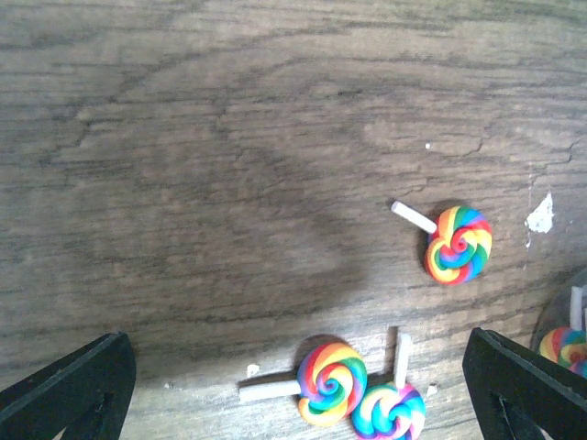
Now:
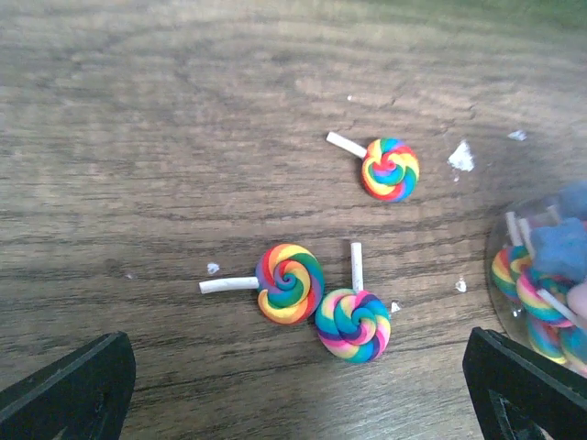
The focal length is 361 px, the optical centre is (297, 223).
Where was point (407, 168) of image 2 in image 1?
[478, 246]
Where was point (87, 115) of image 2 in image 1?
[105, 200]
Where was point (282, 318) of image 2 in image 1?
[322, 423]
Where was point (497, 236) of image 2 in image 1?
[555, 307]
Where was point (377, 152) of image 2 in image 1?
[449, 232]
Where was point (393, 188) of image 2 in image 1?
[458, 272]
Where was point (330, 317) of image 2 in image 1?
[368, 418]
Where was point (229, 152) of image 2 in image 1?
[276, 234]
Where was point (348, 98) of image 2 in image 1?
[427, 146]
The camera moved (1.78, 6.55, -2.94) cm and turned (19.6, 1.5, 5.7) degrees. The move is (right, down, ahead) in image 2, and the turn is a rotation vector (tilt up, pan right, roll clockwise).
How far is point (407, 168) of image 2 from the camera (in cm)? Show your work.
Match in image 1: (478, 246)
Lens distortion: small
Without the rotation = (478, 246) rotated by (-19.6, -1.5, -5.7) degrees = (487, 357)
Disparity in y = 357 - 168 = 189 px
Pixels from centre = 357 - 223 = 134 px
Depth = (focal length * move down - pixels from centre * move ahead) / disparity = (361 * 6.55 - 134 * (-2.94)) / 189 = (2364.55 - (-393.96)) / 189 = 2758.51 / 189 = 14.6 cm
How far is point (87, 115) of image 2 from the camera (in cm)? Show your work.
Match in image 1: (105, 200)
Lens distortion: small
Without the rotation = (105, 200) rotated by (-19.6, -1.5, -5.7) degrees = (88, 348)
Disparity in y = 348 - 115 = 233 px
Pixels from centre = 348 - 223 = 125 px
Depth = (focal length * move down - pixels from centre * move ahead) / disparity = (361 * 6.55 - 125 * (-2.94)) / 233 = (2364.55 - (-367.5)) / 233 = 2732.05 / 233 = 11.7 cm
